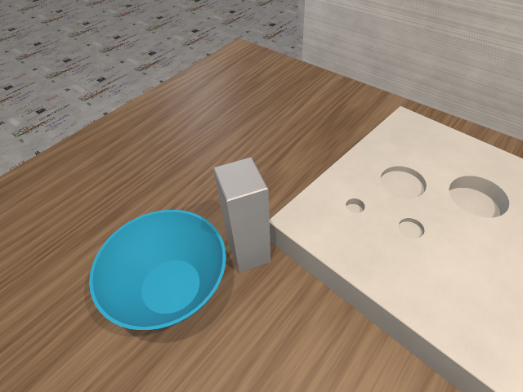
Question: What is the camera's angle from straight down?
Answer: 41°.

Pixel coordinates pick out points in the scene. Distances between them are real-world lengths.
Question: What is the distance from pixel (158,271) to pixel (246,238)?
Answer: 87 mm.

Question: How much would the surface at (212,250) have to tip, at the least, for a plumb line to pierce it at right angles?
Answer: 59°.

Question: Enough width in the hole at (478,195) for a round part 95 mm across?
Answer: No.

